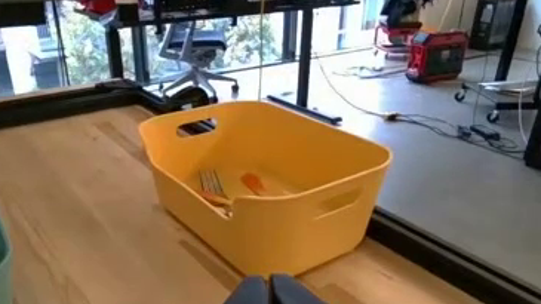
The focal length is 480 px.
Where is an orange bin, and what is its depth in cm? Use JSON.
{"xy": [282, 224], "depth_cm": 32.6}
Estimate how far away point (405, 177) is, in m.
2.598
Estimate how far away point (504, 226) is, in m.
2.137
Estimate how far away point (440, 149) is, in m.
2.951
